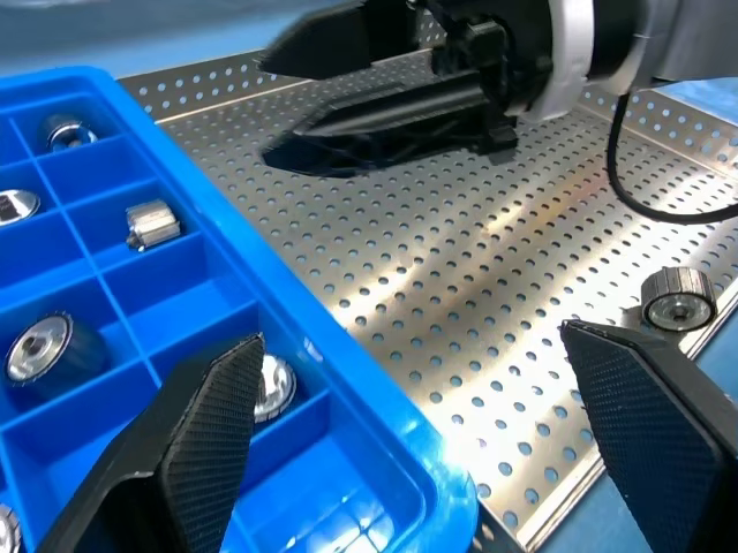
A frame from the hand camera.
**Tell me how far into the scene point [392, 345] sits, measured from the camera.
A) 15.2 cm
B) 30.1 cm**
B

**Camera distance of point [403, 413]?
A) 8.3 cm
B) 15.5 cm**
B

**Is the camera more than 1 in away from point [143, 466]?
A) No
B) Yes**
B

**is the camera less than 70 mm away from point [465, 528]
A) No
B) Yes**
A

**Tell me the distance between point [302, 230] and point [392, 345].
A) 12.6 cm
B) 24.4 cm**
A

